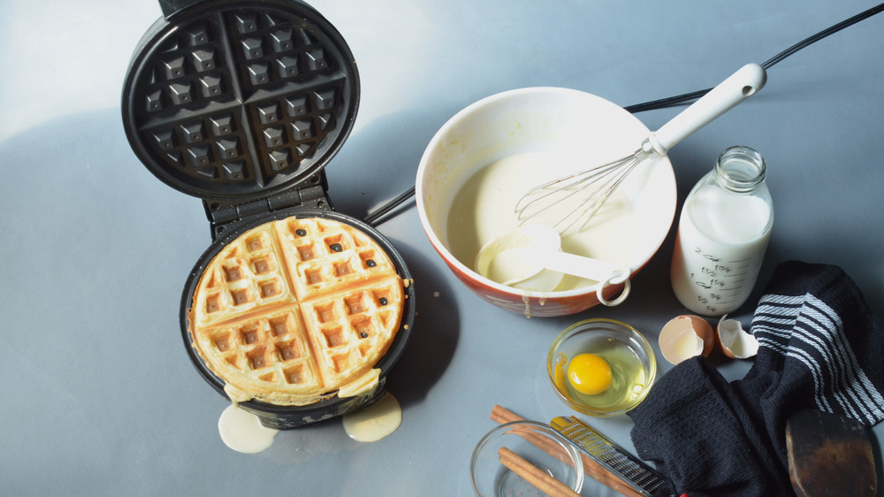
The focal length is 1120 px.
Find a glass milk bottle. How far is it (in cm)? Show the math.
Pixel: (723, 235)
Edges: (702, 313), (746, 147)
Apparent size = √((746 − 702)² + (313 − 147)²) = 172 px
Physical size ≈ 13.3 cm
Depth = focal length × physical size ÷ apparent size = 1120 × 13.3 ÷ 172 = 86.6 cm
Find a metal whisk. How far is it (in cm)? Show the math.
Pixel: (653, 145)
Edges: (521, 223), (765, 72)
Apparent size = √((765 − 521)² + (223 − 72)²) = 287 px
Physical size ≈ 23.9 cm
Depth = focal length × physical size ÷ apparent size = 1120 × 23.9 ÷ 287 = 93.3 cm
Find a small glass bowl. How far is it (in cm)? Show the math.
Pixel: (529, 450)
Edges: (469, 463), (579, 454)
Apparent size = √((579 − 469)² + (463 − 454)²) = 110 px
Physical size ≈ 8.7 cm
Depth = focal length × physical size ÷ apparent size = 1120 × 8.7 ÷ 110 = 88.6 cm
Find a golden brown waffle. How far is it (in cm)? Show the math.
Pixel: (296, 311)
Edges: (194, 341), (402, 281)
Apparent size = √((402 − 194)² + (341 − 281)²) = 216 px
Physical size ≈ 17.7 cm
Depth = focal length × physical size ÷ apparent size = 1120 × 17.7 ÷ 216 = 91.8 cm
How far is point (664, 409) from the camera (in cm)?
85.3
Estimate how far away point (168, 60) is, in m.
0.844
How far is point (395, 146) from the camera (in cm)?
104.8
